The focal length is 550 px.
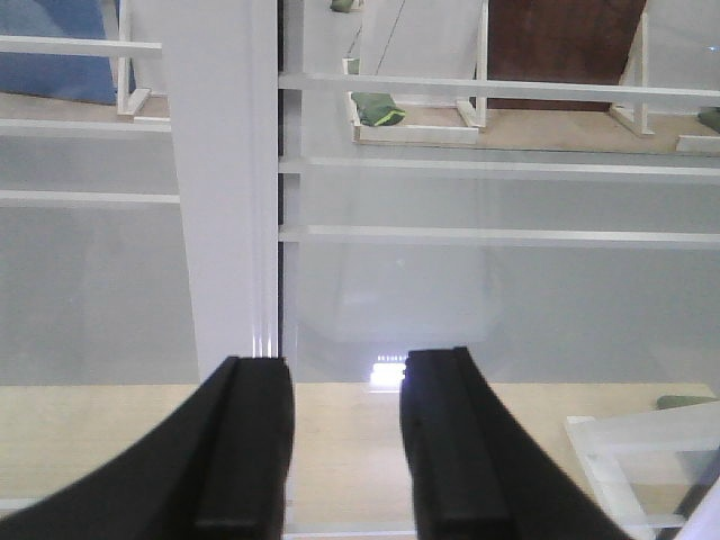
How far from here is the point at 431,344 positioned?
598 millimetres

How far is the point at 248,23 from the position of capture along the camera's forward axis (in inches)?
14.11

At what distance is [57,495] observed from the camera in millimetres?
74

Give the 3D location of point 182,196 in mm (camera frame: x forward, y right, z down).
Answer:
(429, -127, -39)

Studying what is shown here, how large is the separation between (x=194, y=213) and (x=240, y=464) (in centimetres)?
37.2

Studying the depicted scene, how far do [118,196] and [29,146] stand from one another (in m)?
0.078

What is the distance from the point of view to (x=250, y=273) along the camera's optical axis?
470 mm

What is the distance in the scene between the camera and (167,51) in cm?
37.6

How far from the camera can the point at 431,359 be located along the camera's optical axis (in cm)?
10.4

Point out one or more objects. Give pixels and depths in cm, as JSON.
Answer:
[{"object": "white stile", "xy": [226, 203], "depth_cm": 43.1}]

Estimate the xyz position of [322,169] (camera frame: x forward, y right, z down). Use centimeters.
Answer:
(43.6, -2.1, -6.0)

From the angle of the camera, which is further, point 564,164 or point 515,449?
point 564,164

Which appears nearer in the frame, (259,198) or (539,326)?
(259,198)

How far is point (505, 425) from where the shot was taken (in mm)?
88

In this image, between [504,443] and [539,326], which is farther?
[539,326]

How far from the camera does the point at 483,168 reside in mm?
446

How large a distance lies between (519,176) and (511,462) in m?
0.400

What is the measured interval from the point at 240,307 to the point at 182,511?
0.426 m
